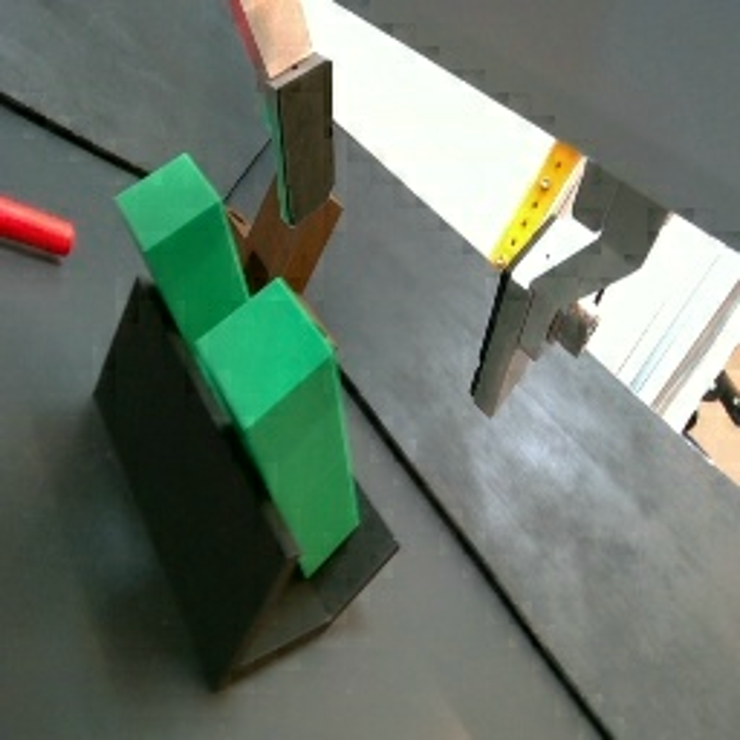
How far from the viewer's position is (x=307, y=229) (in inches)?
14.88

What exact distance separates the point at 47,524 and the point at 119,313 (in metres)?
0.135

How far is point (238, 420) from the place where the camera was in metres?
0.124

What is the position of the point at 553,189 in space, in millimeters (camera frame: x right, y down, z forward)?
(215, -154, 503)

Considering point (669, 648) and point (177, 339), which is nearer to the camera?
point (177, 339)

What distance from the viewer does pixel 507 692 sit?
25.3 cm

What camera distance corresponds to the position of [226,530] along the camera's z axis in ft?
0.490

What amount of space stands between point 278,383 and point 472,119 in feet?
1.909

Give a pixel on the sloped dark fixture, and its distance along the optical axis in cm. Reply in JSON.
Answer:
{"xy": [189, 507], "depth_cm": 16.1}

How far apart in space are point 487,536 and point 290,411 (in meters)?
0.256

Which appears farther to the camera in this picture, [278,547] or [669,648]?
[669,648]

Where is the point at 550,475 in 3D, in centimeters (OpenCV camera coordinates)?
(15.4, 6.2, 36.6)

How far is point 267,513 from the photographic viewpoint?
14.1 centimetres

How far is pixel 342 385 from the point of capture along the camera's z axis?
0.418 metres

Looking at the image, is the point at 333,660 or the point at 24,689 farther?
the point at 333,660

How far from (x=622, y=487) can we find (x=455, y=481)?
0.135 metres

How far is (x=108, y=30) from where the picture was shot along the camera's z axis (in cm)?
41.7

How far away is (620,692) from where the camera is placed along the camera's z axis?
29.2 centimetres
